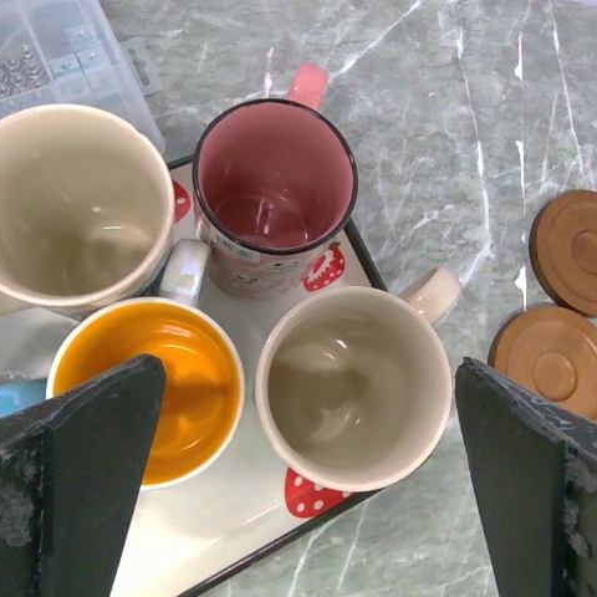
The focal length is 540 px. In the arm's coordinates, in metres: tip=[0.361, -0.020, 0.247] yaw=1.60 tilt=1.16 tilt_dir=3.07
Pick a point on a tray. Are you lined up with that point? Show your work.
Tray: at (210, 522)
Going straight down, the gripper lands at: (266, 394)
Offset right in the picture ≈ -0.017 m
Offset up in the picture ≈ -0.072 m
Picture right, in the arm's axes = (cos(yaw), sin(yaw)) = (cos(1.60), sin(1.60)) = (-0.029, 1.000)
Picture up, in the arm's axes = (-sin(yaw), cos(yaw)) = (-1.000, -0.029)
Move = offset right × picture right + offset up × picture up = -0.017 × (-0.029, 1.000) + (-0.072) × (-1.000, -0.029) = (0.072, -0.015) m
Goal = tip + move = (0.361, -0.020) + (0.072, -0.015) = (0.433, -0.035) m
Distance to move = √(0.072² + (-0.015)²) = 0.074 m
Lined up (within 0.02 m)? 0.074 ≥ 0.02, so no
